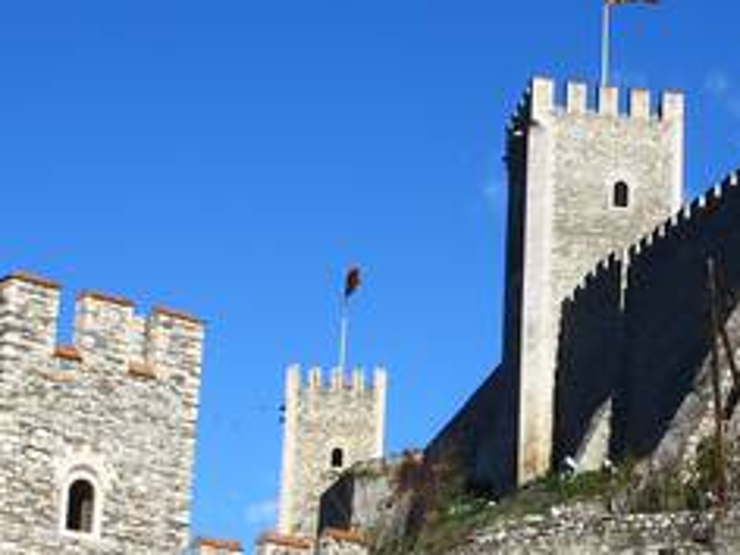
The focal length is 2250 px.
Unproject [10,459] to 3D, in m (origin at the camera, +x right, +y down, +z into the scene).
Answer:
(-5.75, 2.94, 36.79)

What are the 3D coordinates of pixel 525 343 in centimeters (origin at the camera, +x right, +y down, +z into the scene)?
(423, 179, 6140)

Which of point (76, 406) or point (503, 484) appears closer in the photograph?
point (76, 406)

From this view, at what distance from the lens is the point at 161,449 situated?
38.3 meters

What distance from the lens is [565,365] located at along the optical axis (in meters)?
60.4

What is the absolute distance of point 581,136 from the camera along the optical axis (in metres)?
63.9

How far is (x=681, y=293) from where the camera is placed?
5311 centimetres

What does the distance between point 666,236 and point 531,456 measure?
833 centimetres

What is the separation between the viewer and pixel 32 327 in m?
37.6

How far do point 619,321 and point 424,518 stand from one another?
10437 millimetres

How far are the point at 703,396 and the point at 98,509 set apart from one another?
13.6 metres

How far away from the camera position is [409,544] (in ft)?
173

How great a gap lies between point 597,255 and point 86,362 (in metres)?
26.6

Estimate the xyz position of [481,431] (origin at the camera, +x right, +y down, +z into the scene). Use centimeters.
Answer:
(338, 468, 6857)

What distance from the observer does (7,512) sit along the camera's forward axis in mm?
36464

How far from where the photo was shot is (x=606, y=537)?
3032cm

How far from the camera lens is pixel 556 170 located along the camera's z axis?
6321 cm

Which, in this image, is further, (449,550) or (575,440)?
(575,440)

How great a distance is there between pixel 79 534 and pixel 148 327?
3.88 m

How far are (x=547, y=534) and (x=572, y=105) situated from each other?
113 feet

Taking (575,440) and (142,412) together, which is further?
(575,440)
